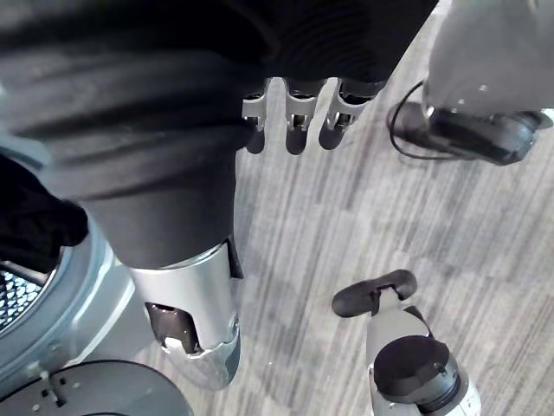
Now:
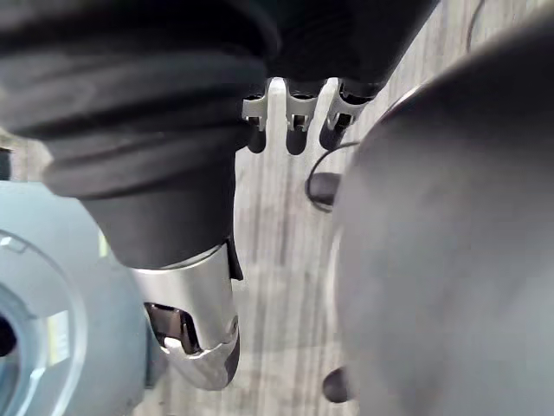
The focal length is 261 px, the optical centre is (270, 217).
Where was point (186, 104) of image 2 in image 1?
on the gripper
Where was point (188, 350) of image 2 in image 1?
on the gripper
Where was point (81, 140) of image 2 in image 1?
on the gripper
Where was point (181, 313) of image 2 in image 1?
on the gripper
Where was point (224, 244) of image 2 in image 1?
on the gripper
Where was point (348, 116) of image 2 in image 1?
on the gripper
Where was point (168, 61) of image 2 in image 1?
on the gripper
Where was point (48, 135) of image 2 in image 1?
on the gripper
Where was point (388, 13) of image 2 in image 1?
on the gripper
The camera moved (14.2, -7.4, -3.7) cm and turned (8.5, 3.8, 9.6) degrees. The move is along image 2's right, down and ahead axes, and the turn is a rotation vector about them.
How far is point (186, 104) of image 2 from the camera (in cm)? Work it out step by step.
Same point in image 1: it moves with the camera, so can't triangulate
Estimated depth ≈ 4.5 cm
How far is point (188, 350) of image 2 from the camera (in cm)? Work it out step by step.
Same point in image 1: it moves with the camera, so can't triangulate
Estimated depth ≈ 7.3 cm
